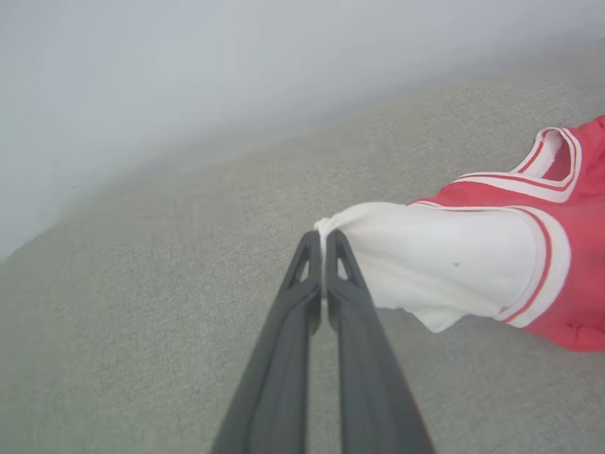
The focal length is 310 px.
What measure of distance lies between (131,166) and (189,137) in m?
0.109

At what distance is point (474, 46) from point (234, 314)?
1.690ft

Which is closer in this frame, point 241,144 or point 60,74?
point 60,74

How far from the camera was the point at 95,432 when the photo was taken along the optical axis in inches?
9.76

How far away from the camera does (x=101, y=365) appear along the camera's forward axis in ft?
0.892

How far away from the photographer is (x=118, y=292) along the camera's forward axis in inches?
11.95

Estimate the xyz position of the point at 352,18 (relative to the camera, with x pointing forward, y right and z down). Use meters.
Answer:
(0.382, 0.063, -0.269)

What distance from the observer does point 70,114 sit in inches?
16.73

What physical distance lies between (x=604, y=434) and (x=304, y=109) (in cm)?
49.1

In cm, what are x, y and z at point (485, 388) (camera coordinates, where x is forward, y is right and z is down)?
(20.5, 12.9, 11.5)

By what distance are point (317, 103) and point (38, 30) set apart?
1.103 ft

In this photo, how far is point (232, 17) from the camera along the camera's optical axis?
359 mm

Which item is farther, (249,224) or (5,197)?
(5,197)

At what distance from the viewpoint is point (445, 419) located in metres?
0.203

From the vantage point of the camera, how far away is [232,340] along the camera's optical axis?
10.11 inches

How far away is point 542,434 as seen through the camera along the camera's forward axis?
18.7 centimetres

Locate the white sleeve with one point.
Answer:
[441, 258]

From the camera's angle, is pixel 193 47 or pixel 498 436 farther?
pixel 193 47
